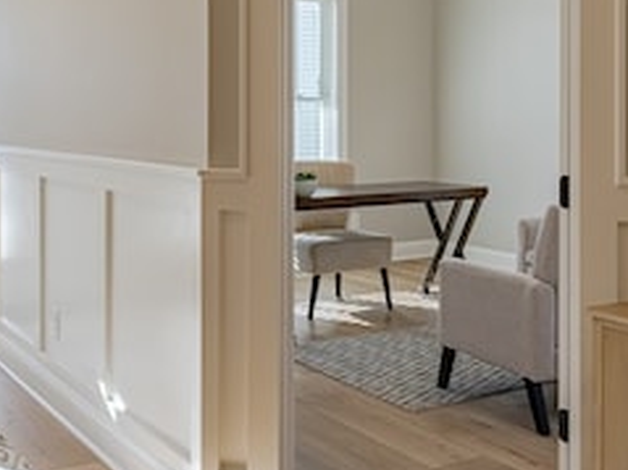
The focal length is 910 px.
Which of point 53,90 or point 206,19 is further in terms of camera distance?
point 53,90

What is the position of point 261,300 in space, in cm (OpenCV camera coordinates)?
(-14, 17, 253)

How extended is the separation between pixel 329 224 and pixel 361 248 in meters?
0.35

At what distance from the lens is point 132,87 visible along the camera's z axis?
299 cm

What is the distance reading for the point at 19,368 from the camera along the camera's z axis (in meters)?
4.08

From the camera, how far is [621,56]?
221 centimetres

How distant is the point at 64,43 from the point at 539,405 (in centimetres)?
230

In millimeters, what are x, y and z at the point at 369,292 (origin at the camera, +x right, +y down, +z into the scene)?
(355, 358, 6008)

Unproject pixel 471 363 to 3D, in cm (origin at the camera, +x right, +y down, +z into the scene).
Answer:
(73, 59, 437)

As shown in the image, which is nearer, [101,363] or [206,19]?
[206,19]

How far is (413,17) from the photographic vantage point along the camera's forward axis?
7106mm

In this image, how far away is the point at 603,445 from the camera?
6.94 feet

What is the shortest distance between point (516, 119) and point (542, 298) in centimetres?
343

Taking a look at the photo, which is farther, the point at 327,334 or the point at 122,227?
the point at 327,334

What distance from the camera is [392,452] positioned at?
329 centimetres

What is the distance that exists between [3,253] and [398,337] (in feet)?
6.60

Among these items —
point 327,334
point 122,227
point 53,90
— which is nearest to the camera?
point 122,227

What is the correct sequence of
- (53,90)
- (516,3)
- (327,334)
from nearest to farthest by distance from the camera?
(53,90) < (327,334) < (516,3)

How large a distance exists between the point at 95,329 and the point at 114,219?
0.45 meters

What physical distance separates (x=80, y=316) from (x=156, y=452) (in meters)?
0.78

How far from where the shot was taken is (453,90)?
7.12 metres

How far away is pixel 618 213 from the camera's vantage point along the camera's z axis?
89.6 inches

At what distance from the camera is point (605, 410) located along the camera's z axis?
6.88 ft
